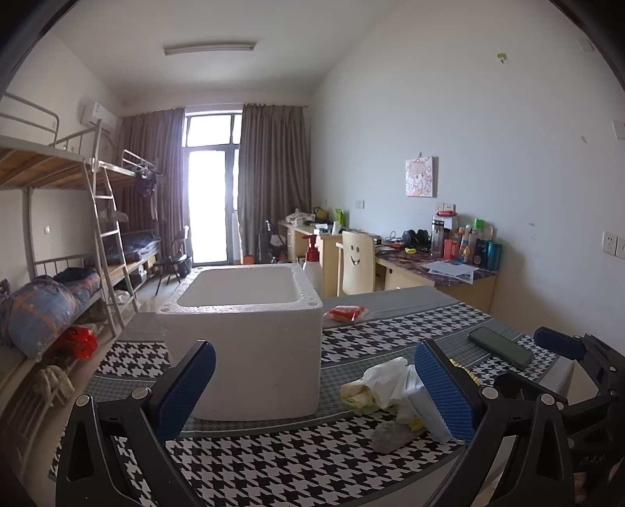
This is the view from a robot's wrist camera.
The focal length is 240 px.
Prompt: Pixel <129, 219> and pixel <229, 347>: which of them is farther from the lens?
Options: pixel <229, 347> | pixel <129, 219>
Response: pixel <129, 219>

Prompt: Which is farther away in this picture, pixel <223, 284> or pixel <408, 109>?
Options: pixel <408, 109> | pixel <223, 284>
Response: pixel <408, 109>

Prompt: Of pixel <195, 138> and pixel <257, 439>, which one is farther from the camera?
Options: pixel <257, 439> | pixel <195, 138>
Response: pixel <195, 138>

Prompt: Estimate how far from the lens pixel <143, 135> is.
Options: 6 ft | 9 ft | 13 ft | 4 ft
Response: 9 ft

